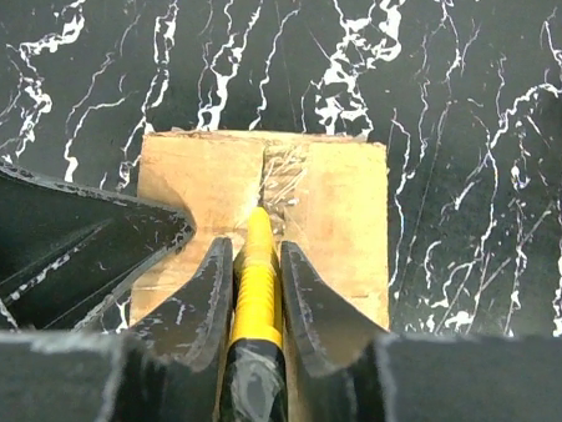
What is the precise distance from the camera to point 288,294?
0.10m

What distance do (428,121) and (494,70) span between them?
0.07 metres

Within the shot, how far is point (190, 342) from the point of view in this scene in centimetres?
7.7

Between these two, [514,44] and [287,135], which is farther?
[514,44]

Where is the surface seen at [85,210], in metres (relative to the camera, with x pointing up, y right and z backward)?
(0.000, -0.070, -0.173)

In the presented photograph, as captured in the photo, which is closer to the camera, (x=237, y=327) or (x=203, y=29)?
(x=237, y=327)

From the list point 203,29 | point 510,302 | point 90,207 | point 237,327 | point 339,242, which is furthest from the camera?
point 203,29

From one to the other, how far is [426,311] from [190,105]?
26.7cm

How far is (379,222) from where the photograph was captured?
0.20 m

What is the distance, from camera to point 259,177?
0.20 m

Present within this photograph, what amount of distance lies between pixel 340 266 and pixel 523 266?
0.28 metres

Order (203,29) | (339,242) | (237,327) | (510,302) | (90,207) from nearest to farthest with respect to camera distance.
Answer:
1. (237,327)
2. (90,207)
3. (339,242)
4. (510,302)
5. (203,29)

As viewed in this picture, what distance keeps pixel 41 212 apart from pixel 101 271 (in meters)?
0.03

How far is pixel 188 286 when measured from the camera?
10.5 cm

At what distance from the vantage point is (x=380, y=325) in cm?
19.5

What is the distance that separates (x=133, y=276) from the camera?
18.3cm

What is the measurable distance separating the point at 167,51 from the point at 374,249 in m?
0.32

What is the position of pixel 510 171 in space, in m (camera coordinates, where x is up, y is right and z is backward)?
(0.034, 0.195, -0.418)

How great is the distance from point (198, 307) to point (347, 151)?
12.3 cm

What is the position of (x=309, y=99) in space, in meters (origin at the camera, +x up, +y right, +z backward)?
(0.098, 0.025, -0.426)

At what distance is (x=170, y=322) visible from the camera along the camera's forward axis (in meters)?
0.09

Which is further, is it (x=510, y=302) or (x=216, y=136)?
(x=510, y=302)

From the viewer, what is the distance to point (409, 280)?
410mm
